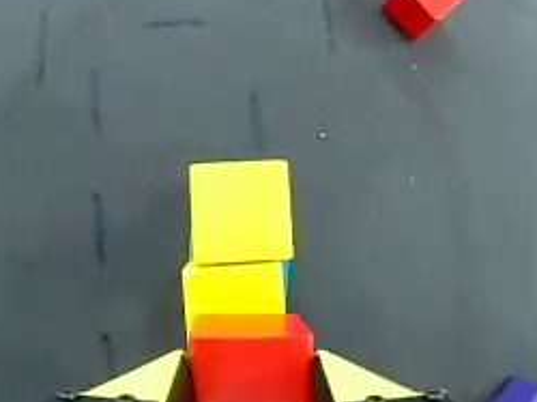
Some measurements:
Input: Judging by the image, how wide do you think the yellow cubes at pixel 243,211 is?
Output: 30 mm
Input: What's the camera's distance to the red cube at pixel 250,381?
Output: 104 mm
Input: How far is the red cube at pixel 250,381 to the yellow cubes at pixel 243,211?
Output: 52 mm
